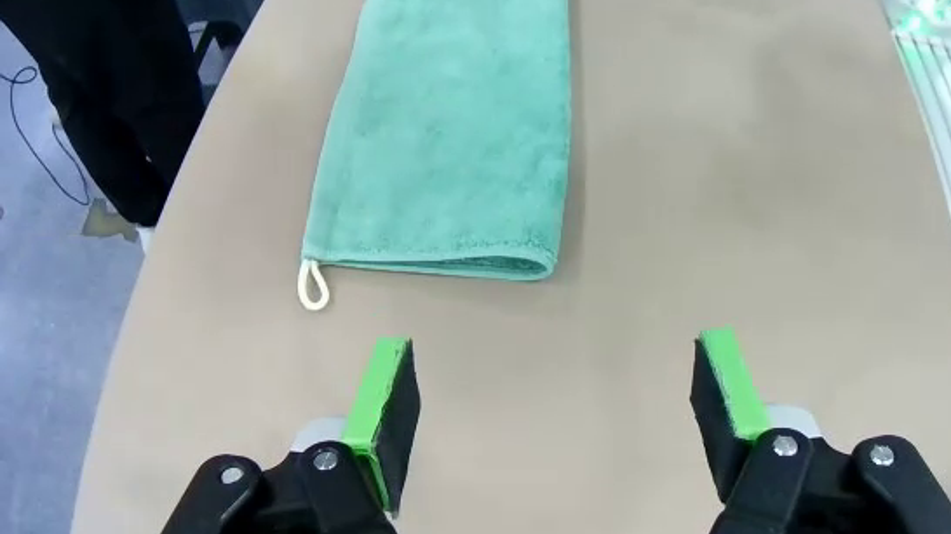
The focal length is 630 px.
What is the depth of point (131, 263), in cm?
129.3
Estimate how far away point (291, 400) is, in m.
0.34
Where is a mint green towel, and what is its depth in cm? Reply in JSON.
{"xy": [443, 169], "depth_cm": 42.4}
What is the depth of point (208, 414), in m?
0.33
